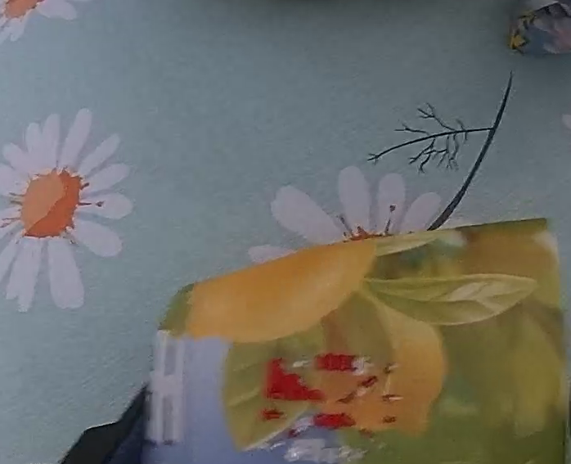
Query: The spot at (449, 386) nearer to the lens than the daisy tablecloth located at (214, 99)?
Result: yes
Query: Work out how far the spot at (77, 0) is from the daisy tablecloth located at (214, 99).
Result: roughly 3.2 inches
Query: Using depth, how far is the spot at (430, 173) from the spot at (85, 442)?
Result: roughly 4.3 inches
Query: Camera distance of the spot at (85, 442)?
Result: roughly 3.4 inches
